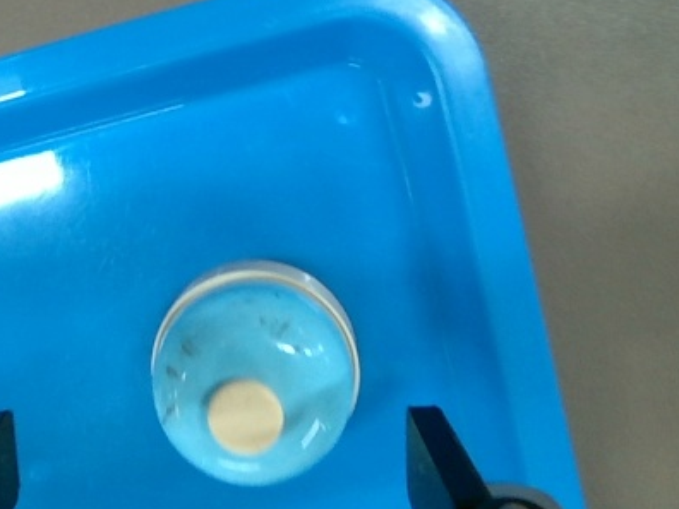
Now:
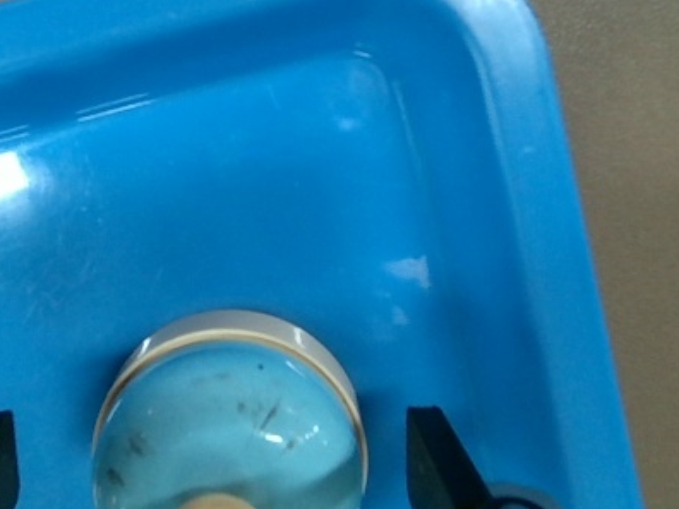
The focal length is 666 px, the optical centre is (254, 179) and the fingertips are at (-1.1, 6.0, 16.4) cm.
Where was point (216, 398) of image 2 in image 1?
[244, 315]
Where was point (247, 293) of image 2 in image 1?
[268, 249]
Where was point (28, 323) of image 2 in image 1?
[92, 276]
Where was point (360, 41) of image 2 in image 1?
[352, 56]
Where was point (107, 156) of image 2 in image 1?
[143, 151]
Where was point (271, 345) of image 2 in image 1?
[286, 283]
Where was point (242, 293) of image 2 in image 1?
[264, 249]
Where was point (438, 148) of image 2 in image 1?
[412, 137]
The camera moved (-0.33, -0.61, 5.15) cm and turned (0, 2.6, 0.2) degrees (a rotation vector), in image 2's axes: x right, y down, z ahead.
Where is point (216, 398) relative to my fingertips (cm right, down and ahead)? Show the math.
Match in image 1: (244, 315)
Lens distortion: small
Corrected for the turn = (244, 315) rotated by (0, -2.6, -0.2) degrees = (214, 315)
Shift in y = 315 - 398 = -83 px
Pixels from centre = 315 - 179 = 136 px
Depth = (focal length · move down - pixels from centre · move ahead) / shift = (666 · (-0.61) - 136 · 5.15) / (-83) = (-406.26 - 700.4) / (-83) = -1106.66 / (-83) = 13.3 cm
Right of the camera = (x - centre x) · depth / focal length = (216 - 254) · 13.3 / 666 = -0.8 cm
Down from the camera = (y - centre y) · depth / focal length = (398 - 179) · 13.3 / 666 = 4.4 cm
Offset = (right, down, depth) - fingertips = (-0.8, 4.4, 13.3) - (-1.1, 6.0, 16.4) = (0.3, -1.6, -3.1) cm
Is that point where the fingertips would close? no
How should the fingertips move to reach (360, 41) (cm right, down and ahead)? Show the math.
Match in image 1: (352, 56)
Lens distortion: small
Corrected for the turn = (352, 56) rotated by (0, -2.6, -0.2) degrees = (321, 56)
Shift in x = 321 - 360 = -39 px
Pixels from centre = 321 - 254 = 67 px
Depth = (focal length · move right - pixels from centre · move ahead) / shift = (666 · (-0.33) - 67 · 5.15) / (-39) = (-219.78 - 345.05) / (-39) = -564.83 / (-39) = 14.5 cm
Right of the camera = (x - centre x) · depth / focal length = (360 - 254) · 14.5 / 666 = 2.3 cm
Down from the camera = (y - centre y) · depth / focal length = (41 - 179) · 14.5 / 666 = -3.0 cm
Offset = (right, down, depth) - fingertips = (2.3, -3.0, 14.5) - (-1.1, 6.0, 16.4) = (3.4, -9.0, -1.9) cm
Is that point where the fingertips would close? no
